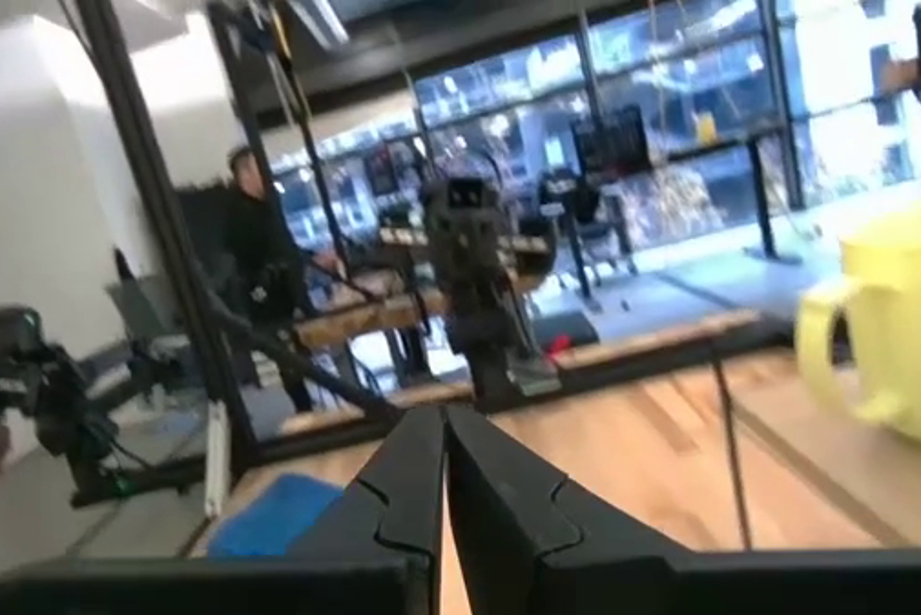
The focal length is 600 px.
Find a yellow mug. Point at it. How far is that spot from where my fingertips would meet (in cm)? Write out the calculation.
Where the fingertips would meet: at (455, 429), depth ≈ 10.9 cm
Yellow mug: at (905, 292), depth ≈ 21.6 cm
Ahead = object depth - fingertip depth = 21.6 - 10.9 = 10.7 cm
Right of the fingertips ≈ 17.6 cm
Down from the fingertips ≈ -3.1 cm
Straight-line distance = √(ahead² + right² + down²) = √(10.7² + 17.6² + (-3.1)²) = 20.8 cm
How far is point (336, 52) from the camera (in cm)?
460.3
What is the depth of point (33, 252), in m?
4.021
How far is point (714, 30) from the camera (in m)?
4.282
